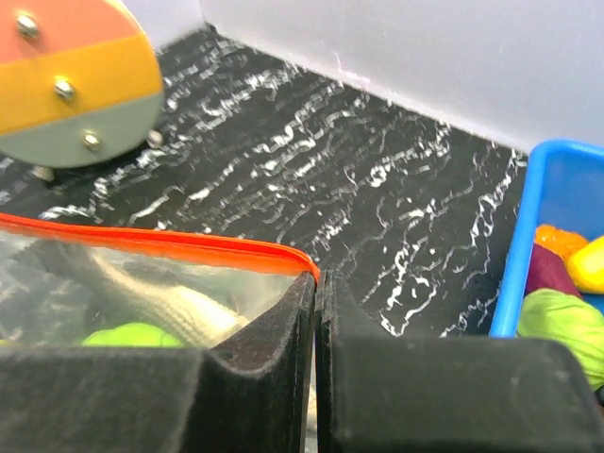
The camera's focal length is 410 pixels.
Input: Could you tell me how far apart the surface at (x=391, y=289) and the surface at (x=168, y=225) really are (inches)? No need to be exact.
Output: approximately 12 in
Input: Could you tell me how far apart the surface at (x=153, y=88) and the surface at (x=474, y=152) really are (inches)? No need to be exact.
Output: approximately 19 in
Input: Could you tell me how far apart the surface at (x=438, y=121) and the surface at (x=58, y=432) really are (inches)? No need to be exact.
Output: approximately 28 in
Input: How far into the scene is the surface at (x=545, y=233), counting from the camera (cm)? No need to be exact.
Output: approximately 48 cm
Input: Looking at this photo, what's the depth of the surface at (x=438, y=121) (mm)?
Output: approximately 671 mm
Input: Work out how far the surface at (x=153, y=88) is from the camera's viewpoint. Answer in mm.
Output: approximately 574 mm
